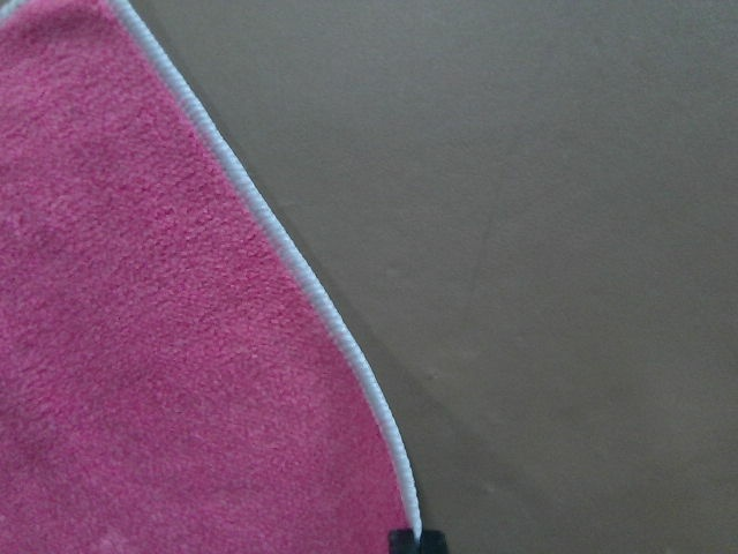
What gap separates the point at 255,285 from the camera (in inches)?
7.01

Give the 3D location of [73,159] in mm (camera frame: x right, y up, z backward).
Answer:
(-104, 40, -186)

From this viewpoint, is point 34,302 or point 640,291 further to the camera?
point 34,302

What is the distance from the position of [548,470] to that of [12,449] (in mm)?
189

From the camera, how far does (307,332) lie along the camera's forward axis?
0.577 feet

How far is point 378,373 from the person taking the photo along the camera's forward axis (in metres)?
0.175

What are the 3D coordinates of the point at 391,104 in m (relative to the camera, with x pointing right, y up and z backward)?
(0.007, 0.055, -0.171)

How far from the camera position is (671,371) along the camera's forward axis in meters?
0.162

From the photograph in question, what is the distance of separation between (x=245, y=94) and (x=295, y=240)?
52 mm

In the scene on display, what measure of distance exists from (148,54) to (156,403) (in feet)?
0.390

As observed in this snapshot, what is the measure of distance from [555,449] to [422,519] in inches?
1.92

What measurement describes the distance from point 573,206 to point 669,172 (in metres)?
0.029

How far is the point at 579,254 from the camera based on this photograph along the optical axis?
164mm

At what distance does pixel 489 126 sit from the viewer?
0.547 ft

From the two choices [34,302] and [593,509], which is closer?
[593,509]

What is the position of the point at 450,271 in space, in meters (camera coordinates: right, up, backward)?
(0.026, 0.001, -0.170)

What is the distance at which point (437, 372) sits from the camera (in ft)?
0.565

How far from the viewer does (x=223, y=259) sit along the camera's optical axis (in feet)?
0.588

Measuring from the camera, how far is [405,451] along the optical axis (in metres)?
0.173

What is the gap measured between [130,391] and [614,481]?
16.3 centimetres

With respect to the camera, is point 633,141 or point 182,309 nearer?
point 633,141
